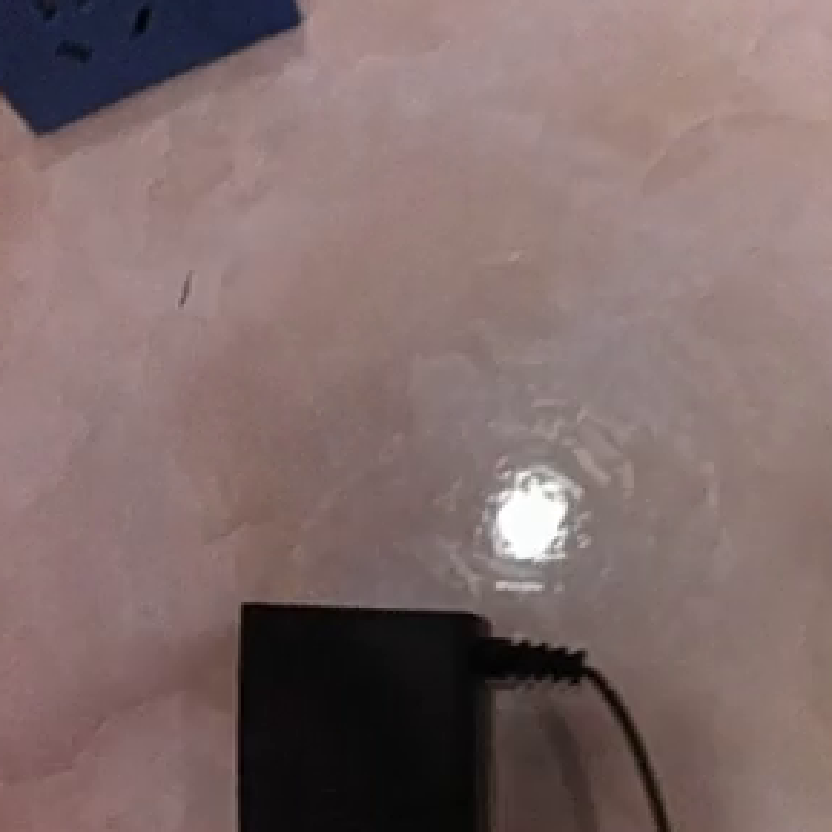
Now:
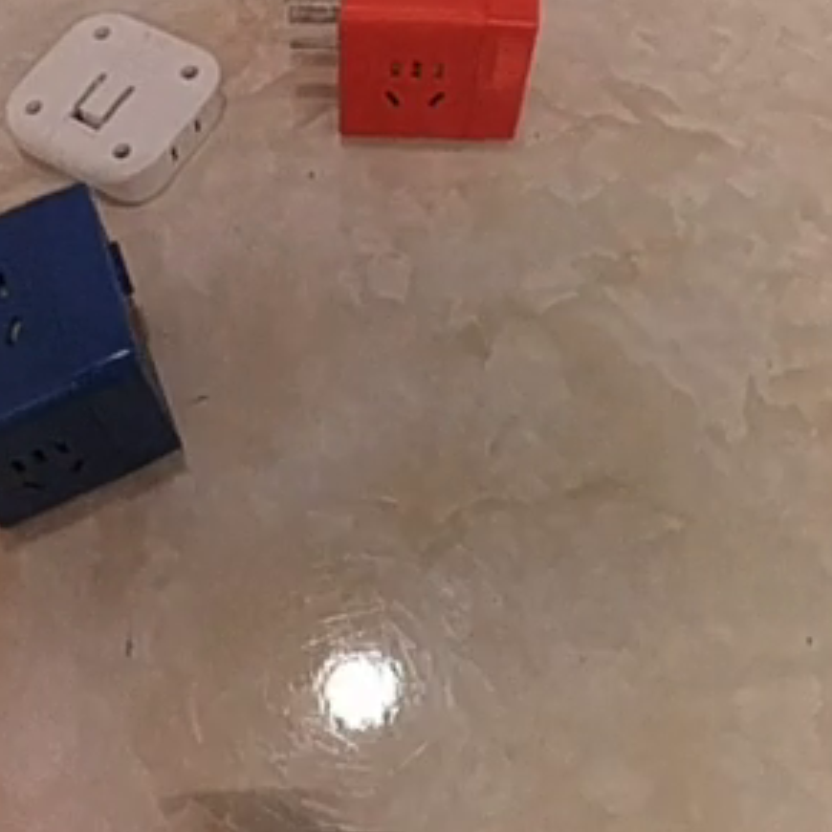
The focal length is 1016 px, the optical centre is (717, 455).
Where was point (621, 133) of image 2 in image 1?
out of view
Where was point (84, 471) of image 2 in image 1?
[153, 40]
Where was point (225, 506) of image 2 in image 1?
[355, 102]
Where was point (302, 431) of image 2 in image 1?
[480, 11]
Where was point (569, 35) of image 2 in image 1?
out of view
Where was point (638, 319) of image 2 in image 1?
out of view
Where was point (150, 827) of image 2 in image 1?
[180, 561]
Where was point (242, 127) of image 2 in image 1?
out of view
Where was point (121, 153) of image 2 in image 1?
out of view
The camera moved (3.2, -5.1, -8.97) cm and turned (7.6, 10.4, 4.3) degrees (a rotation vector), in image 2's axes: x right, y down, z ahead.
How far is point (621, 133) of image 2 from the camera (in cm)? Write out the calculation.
In image 1: out of view, so can't triangulate
Estimated depth ≈ 33.6 cm
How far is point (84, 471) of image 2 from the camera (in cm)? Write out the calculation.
In image 1: (153, 40)
Lens distortion: too large to triangulate
Estimated depth ≈ 23.0 cm
